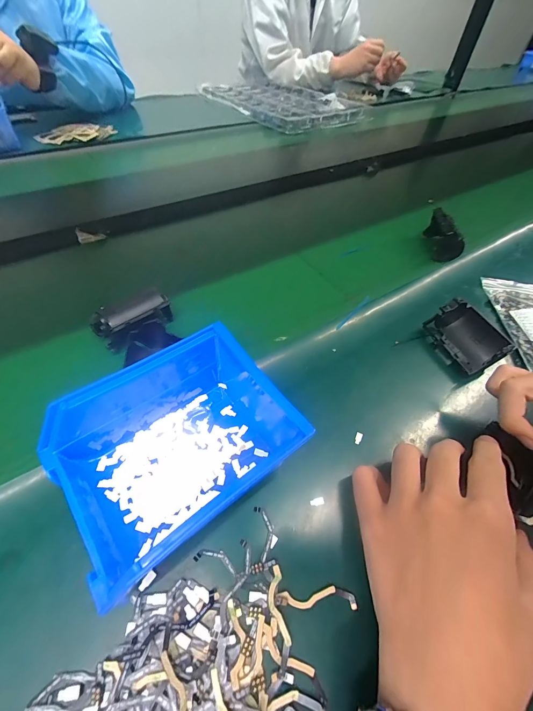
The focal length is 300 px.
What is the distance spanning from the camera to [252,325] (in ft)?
1.109

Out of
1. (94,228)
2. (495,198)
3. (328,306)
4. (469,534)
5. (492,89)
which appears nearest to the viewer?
(469,534)

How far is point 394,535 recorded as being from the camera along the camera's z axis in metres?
0.173

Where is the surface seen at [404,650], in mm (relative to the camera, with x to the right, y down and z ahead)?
(68, 144, 147)

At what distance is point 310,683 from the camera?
6.66 inches

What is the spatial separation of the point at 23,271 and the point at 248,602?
434 mm

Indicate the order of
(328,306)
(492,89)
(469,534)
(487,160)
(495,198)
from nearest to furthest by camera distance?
1. (469,534)
2. (328,306)
3. (495,198)
4. (487,160)
5. (492,89)

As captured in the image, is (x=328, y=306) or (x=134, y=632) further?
(x=328, y=306)

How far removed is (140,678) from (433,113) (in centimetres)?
156.4

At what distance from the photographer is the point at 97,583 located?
6.25 inches

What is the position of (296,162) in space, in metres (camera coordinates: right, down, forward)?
(0.070, -0.454, 0.707)

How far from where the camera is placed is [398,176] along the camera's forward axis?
0.675 metres

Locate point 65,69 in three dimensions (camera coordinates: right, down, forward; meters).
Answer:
(-0.419, -0.596, 0.627)

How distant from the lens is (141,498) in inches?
8.34

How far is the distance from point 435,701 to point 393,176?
788mm

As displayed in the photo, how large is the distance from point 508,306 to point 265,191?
0.410 meters

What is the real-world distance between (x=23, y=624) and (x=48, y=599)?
15 millimetres

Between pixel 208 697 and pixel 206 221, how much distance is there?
0.499 meters

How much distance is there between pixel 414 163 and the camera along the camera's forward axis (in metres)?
0.687

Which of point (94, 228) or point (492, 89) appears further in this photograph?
point (492, 89)

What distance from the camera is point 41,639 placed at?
171 mm

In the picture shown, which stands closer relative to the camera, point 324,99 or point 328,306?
point 328,306

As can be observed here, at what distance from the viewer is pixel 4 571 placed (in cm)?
18.8
